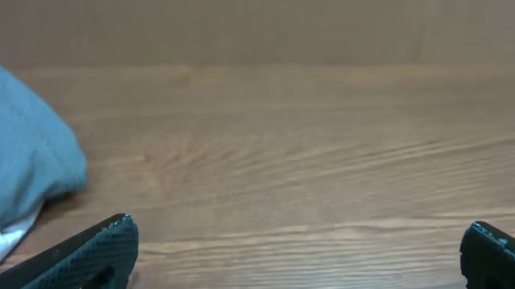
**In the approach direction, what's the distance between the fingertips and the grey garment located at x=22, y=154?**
The grey garment located at x=22, y=154 is 16.7 cm ahead.

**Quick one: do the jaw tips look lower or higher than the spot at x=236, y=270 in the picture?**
In the picture, the jaw tips appear higher than the spot at x=236, y=270.

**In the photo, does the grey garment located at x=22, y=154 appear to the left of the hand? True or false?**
True

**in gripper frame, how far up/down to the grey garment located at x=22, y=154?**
Move 8.4 cm down.

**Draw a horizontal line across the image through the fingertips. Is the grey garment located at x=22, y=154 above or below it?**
In the image, the grey garment located at x=22, y=154 is above the fingertips.

